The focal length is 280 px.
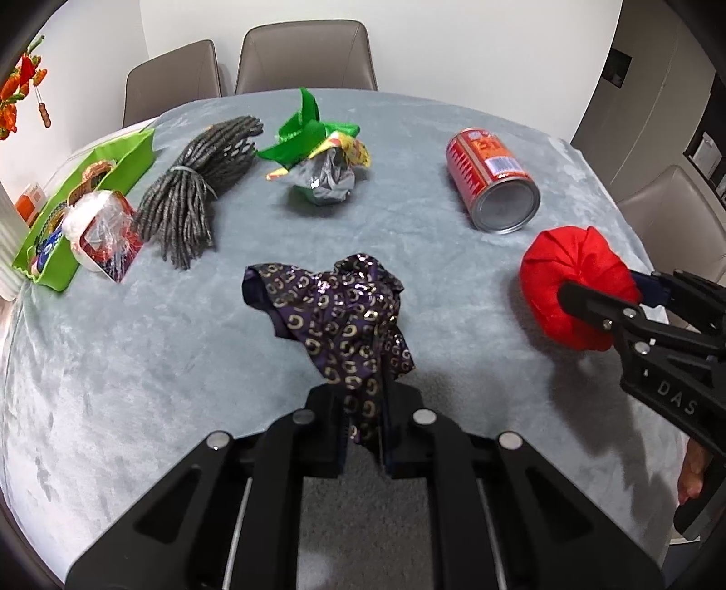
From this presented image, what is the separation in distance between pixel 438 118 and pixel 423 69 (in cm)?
59.9

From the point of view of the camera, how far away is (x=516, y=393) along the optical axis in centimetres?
14.9

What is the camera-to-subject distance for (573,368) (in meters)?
0.16

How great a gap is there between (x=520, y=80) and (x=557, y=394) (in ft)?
3.36

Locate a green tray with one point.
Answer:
(85, 191)

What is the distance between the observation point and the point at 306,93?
148 millimetres

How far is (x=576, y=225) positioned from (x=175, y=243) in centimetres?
38.6

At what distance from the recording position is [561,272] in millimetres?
122

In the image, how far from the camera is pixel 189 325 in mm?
160

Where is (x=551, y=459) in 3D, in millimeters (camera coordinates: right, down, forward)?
(120, 106, 126)

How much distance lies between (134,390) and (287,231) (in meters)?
0.17

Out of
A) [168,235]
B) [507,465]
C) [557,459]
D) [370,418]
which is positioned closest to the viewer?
[507,465]

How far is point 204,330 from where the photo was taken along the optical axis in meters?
0.16

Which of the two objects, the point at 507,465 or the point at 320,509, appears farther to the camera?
the point at 320,509

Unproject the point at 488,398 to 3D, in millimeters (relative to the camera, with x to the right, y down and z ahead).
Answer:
(74, 62, 148)

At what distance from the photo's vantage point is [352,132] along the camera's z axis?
0.20 m

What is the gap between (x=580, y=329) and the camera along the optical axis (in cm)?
11.9
